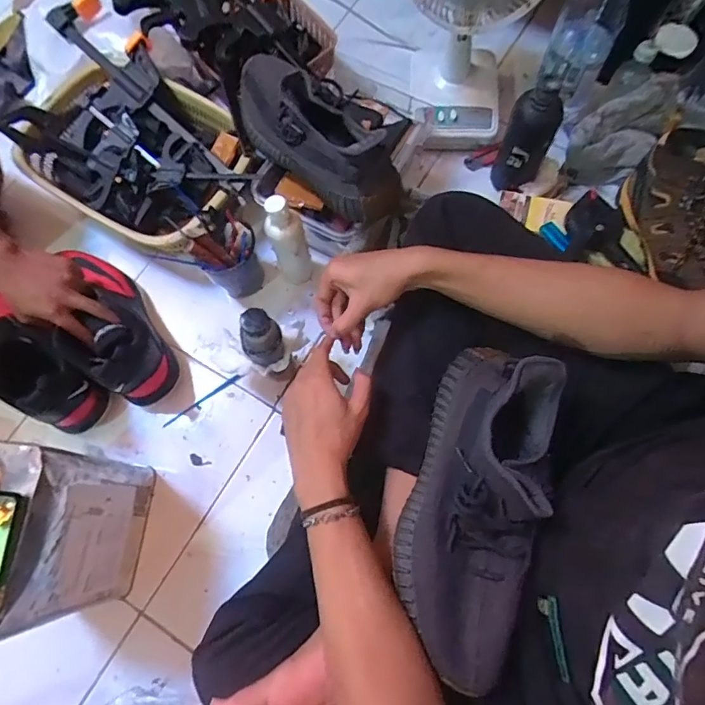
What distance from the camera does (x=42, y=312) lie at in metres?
0.611

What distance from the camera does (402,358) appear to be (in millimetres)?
533

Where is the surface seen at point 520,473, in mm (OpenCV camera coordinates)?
(148, 107, 426)

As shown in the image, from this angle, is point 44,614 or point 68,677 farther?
point 68,677

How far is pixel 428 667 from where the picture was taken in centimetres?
39.3

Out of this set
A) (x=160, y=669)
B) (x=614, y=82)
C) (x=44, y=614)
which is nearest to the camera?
(x=44, y=614)

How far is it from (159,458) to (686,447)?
0.610 m

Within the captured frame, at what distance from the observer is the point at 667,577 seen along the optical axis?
0.348 metres

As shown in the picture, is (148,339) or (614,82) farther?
(614,82)

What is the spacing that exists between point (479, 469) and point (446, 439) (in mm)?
47

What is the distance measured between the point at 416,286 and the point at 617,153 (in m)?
0.460

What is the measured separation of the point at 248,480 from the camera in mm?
648

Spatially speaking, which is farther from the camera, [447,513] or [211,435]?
[211,435]

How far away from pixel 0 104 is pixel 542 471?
3.246ft

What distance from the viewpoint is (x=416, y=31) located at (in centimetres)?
81.6

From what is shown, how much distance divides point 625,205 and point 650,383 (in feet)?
1.057

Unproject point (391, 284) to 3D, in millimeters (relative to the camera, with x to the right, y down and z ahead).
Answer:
(39, -68, 489)

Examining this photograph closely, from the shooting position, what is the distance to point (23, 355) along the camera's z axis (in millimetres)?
599

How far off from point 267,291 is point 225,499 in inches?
11.80

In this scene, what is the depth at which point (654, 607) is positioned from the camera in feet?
1.132

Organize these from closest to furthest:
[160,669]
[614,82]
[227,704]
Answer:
[227,704] → [160,669] → [614,82]

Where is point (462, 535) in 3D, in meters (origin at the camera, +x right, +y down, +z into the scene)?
(0.100, 0.167, 0.441)

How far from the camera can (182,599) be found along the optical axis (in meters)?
0.610
